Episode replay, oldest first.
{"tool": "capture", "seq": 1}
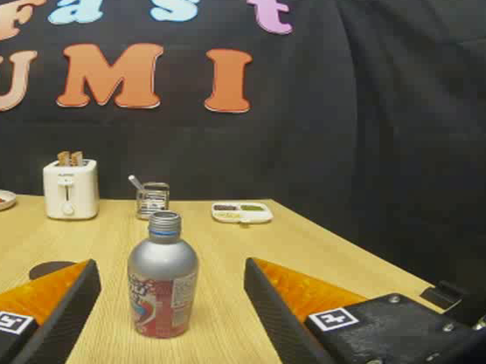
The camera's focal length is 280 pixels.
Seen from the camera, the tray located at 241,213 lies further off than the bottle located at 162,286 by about 19.6 in.
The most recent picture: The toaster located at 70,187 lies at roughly 21.9 in from the camera.
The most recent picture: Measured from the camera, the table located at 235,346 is 10.1 in away.
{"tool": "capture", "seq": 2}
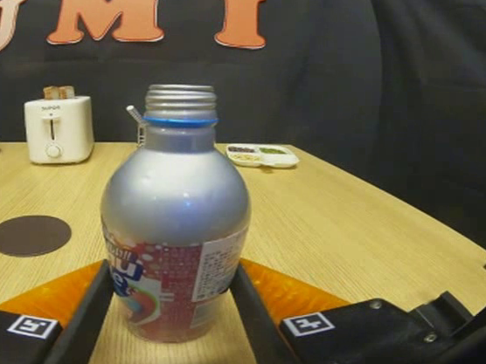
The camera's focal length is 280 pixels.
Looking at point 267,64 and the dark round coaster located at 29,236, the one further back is point 267,64.
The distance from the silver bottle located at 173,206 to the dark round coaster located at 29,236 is 9.9 in.
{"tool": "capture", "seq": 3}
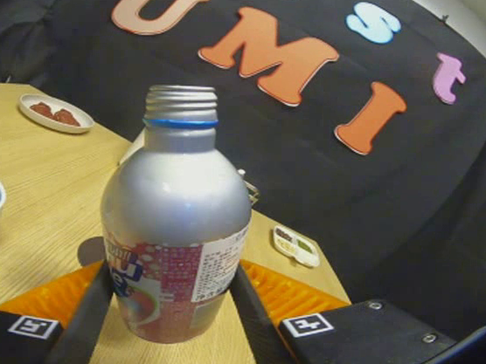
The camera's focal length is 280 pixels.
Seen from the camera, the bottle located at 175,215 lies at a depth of 3.9 in.
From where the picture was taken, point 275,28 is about 30.1 in away.
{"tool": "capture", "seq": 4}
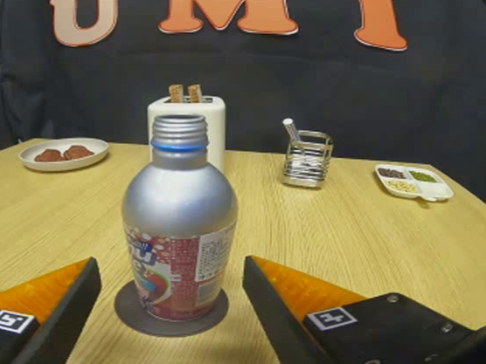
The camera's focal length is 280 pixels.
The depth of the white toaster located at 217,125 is 17.7 in.
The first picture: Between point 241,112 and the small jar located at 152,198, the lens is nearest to the small jar located at 152,198.
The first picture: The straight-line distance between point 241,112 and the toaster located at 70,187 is 23.9 in.
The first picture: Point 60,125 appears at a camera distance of 30.8 in.
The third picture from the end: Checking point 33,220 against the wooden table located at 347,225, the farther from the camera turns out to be the wooden table located at 347,225.
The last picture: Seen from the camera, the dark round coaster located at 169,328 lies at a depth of 7.5 in.
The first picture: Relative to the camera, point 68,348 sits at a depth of 2.9 in.
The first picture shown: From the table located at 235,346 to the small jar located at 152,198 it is 20.4 in.
